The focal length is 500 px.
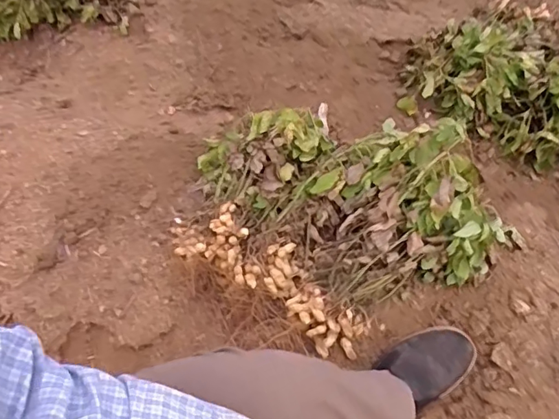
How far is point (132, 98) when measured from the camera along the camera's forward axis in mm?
1473

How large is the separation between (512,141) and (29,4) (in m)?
1.45

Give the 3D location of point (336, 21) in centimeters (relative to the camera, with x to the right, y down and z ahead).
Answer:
(16.8, -55.3, 147.4)

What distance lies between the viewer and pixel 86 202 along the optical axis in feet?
3.29

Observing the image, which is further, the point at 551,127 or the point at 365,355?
the point at 551,127

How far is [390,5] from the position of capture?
5.464ft

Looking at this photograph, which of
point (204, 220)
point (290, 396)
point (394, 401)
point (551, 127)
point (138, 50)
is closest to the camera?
point (290, 396)

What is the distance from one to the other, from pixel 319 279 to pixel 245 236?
5.66 inches

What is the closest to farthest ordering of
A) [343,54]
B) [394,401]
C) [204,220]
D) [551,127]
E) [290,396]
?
1. [290,396]
2. [394,401]
3. [204,220]
4. [551,127]
5. [343,54]

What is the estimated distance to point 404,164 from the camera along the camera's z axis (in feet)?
2.73

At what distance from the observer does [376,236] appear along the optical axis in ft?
2.48

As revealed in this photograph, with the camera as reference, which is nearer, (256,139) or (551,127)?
(256,139)

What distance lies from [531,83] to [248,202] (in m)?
0.68

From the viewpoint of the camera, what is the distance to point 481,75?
3.667ft

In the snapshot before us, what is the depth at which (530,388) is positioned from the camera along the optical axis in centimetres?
72.1

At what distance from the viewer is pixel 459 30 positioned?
3.875 feet

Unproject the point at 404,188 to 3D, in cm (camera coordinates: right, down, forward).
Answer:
(20.3, -3.4, 81.8)

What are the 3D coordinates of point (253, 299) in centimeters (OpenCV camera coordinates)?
(-4.2, 14.3, 79.8)

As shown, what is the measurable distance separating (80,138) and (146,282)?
45.7cm

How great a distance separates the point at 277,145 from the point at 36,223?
52.3 centimetres

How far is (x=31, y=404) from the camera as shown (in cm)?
23.4

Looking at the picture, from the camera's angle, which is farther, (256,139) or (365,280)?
(256,139)

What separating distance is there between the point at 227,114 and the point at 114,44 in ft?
1.63
